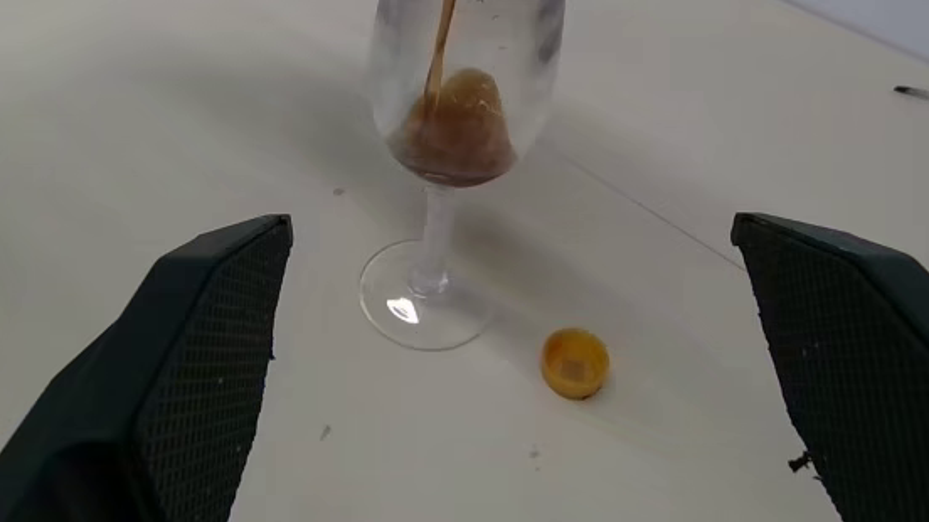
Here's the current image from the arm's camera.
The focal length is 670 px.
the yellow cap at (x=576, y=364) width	30 mm
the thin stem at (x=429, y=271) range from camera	319 mm
